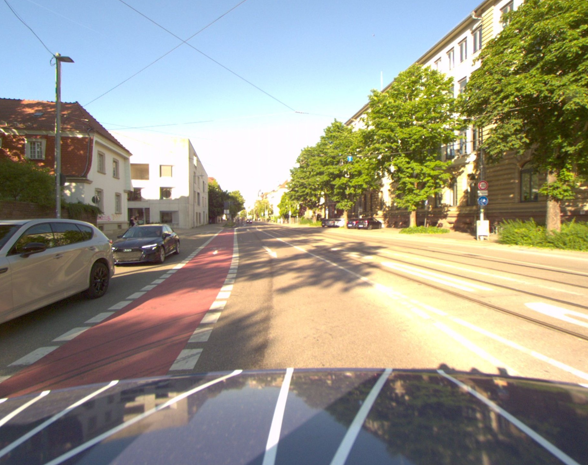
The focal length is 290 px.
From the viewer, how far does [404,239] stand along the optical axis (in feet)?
72.8

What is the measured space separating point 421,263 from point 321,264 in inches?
138

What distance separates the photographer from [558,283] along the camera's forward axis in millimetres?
7259

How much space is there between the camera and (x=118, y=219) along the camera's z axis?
26.8 meters

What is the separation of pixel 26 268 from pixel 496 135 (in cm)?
1659

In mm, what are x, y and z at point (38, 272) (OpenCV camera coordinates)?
(-3976, 619, 4517)

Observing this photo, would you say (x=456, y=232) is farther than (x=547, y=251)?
Yes

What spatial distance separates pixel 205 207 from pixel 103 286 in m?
60.1

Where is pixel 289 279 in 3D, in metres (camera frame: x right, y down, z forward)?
(-0.14, 1.29, 8.16)

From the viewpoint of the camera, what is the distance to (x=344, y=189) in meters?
39.4

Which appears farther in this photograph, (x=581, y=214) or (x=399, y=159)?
(x=399, y=159)

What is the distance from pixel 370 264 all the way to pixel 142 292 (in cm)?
714

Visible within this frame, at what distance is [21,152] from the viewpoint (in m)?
20.1

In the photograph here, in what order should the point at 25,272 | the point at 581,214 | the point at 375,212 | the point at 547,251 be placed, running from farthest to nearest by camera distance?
the point at 375,212, the point at 581,214, the point at 547,251, the point at 25,272

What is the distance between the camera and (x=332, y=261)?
1097 cm

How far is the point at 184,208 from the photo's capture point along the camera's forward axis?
43799mm

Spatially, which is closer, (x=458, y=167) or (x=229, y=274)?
(x=229, y=274)

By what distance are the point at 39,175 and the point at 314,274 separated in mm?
14750

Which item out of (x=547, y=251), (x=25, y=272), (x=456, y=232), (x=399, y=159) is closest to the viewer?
(x=25, y=272)

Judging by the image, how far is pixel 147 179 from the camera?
42566mm

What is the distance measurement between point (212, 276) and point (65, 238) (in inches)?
157

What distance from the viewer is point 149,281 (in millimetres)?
8184

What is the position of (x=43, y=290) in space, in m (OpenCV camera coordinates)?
(-3.98, 0.92, 4.61)
